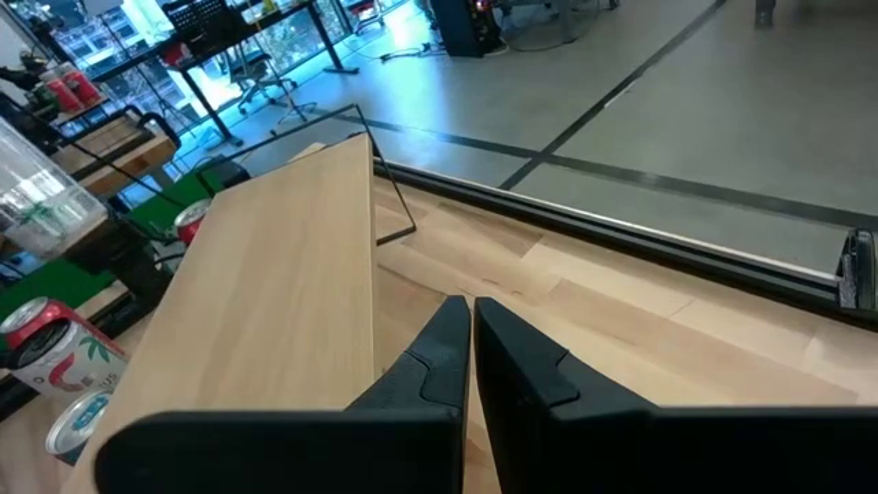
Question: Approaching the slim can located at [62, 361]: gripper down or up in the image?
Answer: Down.

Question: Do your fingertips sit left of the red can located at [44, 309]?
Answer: No.

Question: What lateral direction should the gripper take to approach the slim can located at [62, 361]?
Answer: Left.

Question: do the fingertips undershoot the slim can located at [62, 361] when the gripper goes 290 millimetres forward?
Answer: No.

